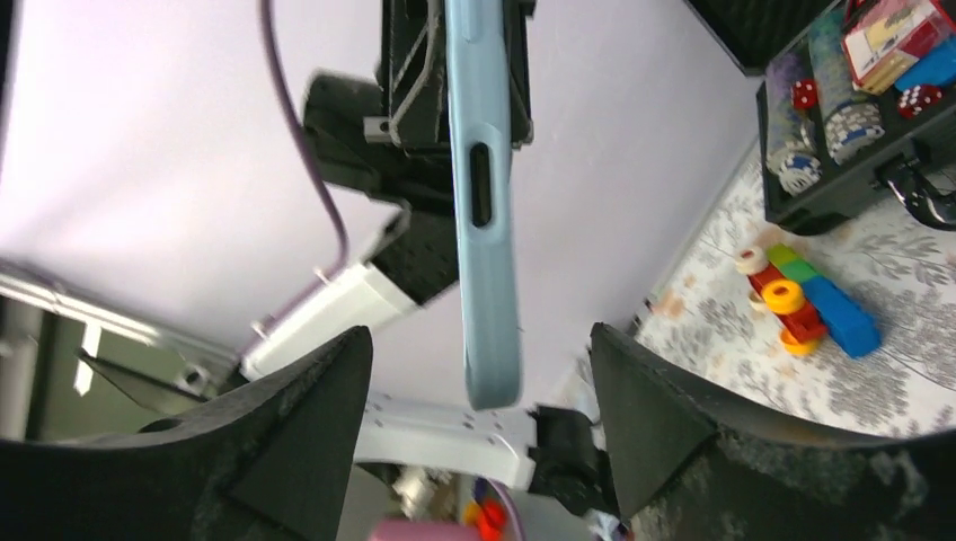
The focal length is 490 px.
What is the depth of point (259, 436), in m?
0.075
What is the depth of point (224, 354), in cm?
78.7
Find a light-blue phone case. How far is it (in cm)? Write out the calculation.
Location: (479, 98)
Edge pixels: (455, 205), (509, 203)
Size in the image = sqrt((509 - 455)^2 + (205 - 203)^2) = 54 px
Physical size: about 1.2 cm
Depth = focal length * physical size / size in the image = 490 * 1.2 / 54 = 10.9 cm
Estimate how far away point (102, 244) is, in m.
0.741
